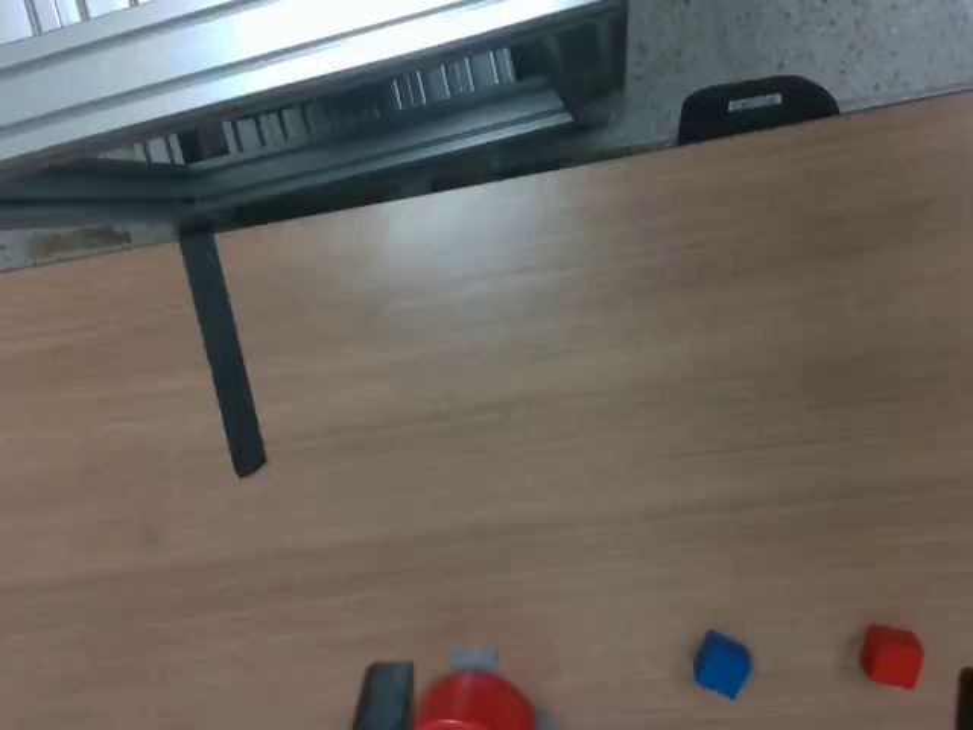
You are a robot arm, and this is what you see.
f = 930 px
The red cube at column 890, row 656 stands 25 mm high.
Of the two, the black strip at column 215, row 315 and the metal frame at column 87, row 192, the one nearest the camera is the black strip.
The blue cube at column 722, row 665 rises 29 mm from the table.
